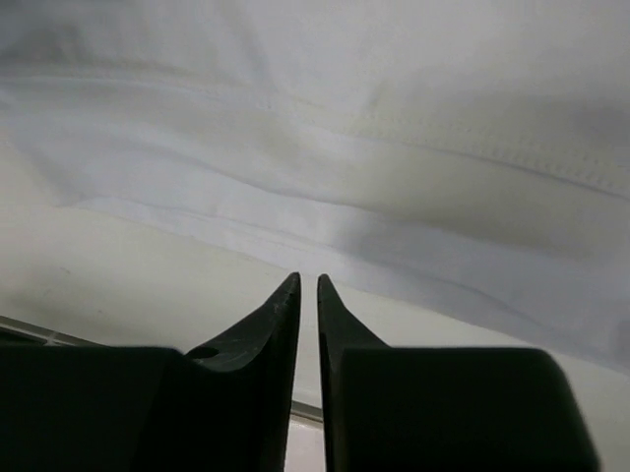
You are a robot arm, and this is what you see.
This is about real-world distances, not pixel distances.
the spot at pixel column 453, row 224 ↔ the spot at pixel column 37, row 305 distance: 34.3 cm
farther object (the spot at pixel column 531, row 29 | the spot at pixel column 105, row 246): The spot at pixel column 105, row 246
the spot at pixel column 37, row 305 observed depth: 32.3 cm
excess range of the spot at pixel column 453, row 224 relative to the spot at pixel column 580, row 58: 4.5 cm
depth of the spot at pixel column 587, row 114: 12.9 cm
